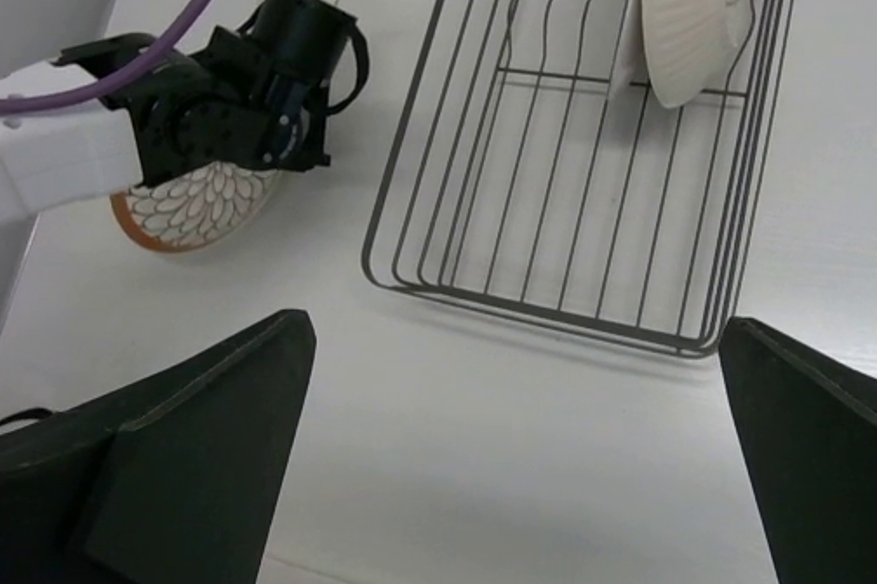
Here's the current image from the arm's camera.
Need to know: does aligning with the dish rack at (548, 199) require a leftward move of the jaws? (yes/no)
no
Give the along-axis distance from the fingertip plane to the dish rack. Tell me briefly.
About 30.5 centimeters, forward only.
